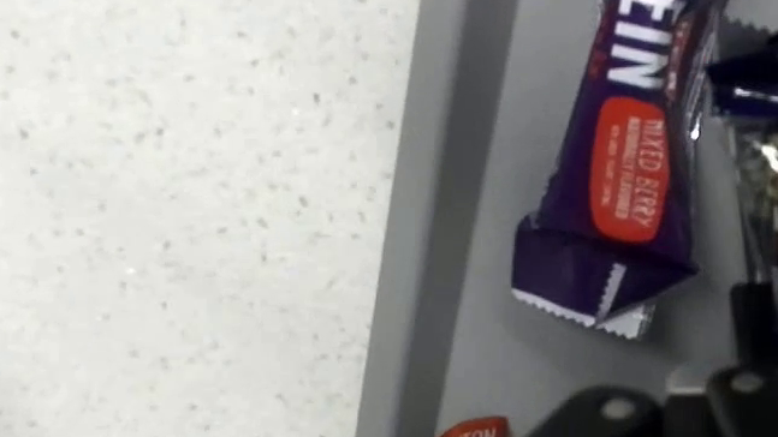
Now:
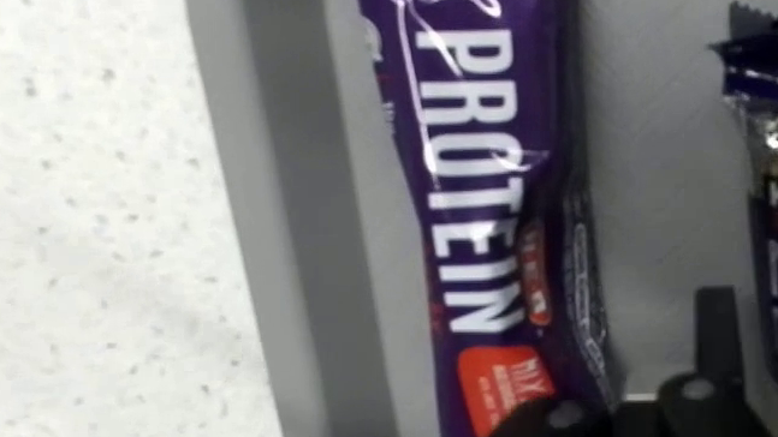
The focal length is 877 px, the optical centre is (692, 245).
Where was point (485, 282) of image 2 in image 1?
[648, 44]
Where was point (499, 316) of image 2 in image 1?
[649, 76]
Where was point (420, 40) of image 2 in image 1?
out of view
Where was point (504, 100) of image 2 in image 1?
out of view
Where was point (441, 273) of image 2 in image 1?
[617, 27]
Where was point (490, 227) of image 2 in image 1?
[667, 1]
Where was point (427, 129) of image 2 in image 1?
out of view
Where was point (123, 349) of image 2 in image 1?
[251, 41]
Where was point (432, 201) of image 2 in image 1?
out of view
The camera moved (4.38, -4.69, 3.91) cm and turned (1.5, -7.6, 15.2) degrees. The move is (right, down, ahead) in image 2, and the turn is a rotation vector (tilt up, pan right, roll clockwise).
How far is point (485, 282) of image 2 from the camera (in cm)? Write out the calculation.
Match in image 1: (648, 44)
Lens distortion: small
Without the rotation = (648, 44) rotated by (-1.5, 7.6, -15.2) degrees = (715, 71)
Disparity in x = 715 - 485 = 230 px
Pixels from centre = 715 - 692 = 23 px
Depth = (focal length · move right - pixels from centre · move ahead) / disparity = (877 · 4.38 - 23 · 3.91) / 230 = (3841.26 - 89.93) / 230 = 3751.33 / 230 = 16.3 cm
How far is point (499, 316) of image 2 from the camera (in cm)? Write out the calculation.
Match in image 1: (649, 76)
Lens distortion: small
Without the rotation = (649, 76) rotated by (-1.5, 7.6, -15.2) degrees = (724, 101)
Disparity in x = 724 - 499 = 225 px
Pixels from centre = 724 - 692 = 32 px
Depth = (focal length · move right - pixels from centre · move ahead) / disparity = (877 · 4.38 - 32 · 3.91) / 225 = (3841.26 - 125.12) / 225 = 3716.14 / 225 = 16.5 cm
